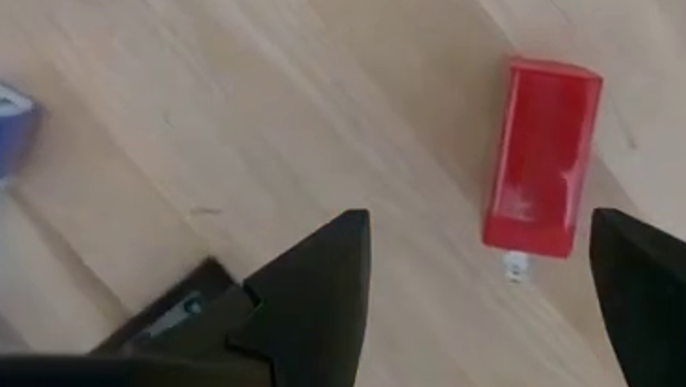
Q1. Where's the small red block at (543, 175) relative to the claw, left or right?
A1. right

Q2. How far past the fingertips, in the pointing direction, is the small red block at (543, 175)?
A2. roughly 67mm

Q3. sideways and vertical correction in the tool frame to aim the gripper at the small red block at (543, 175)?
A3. 26mm right, 20mm down

